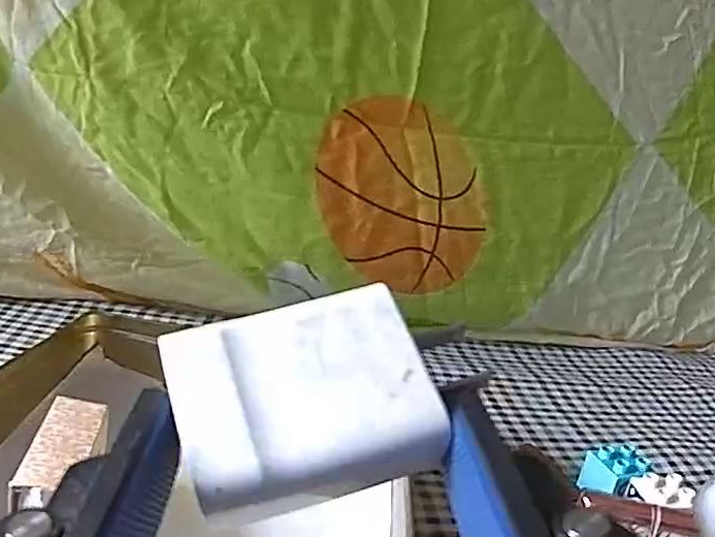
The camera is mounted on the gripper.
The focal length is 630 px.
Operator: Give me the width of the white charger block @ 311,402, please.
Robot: 46 mm
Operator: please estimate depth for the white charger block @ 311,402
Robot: 109 mm
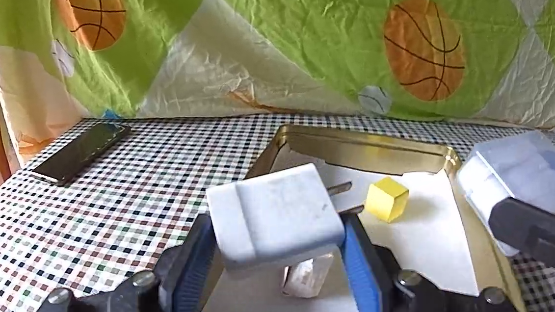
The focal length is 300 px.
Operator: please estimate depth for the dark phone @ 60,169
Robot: 307 mm
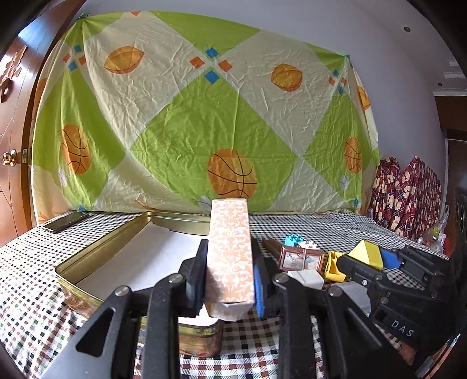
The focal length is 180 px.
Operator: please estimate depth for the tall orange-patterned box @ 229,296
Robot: 79 mm
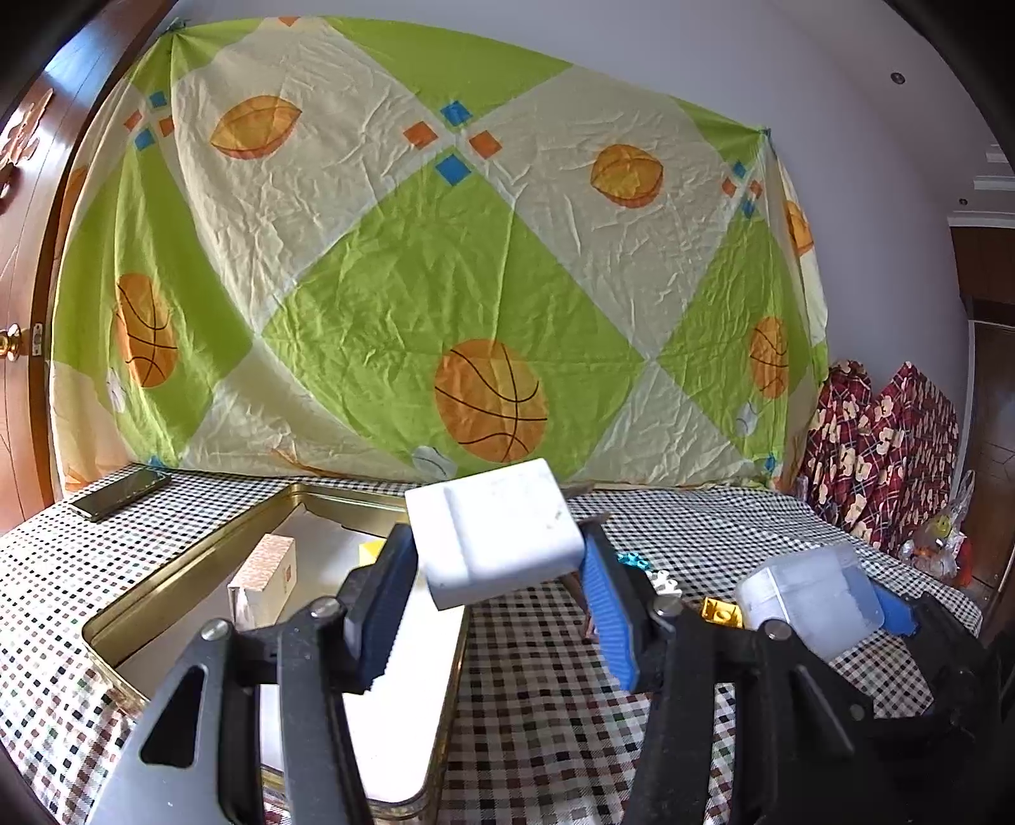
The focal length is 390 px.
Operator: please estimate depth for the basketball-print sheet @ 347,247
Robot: 414 mm
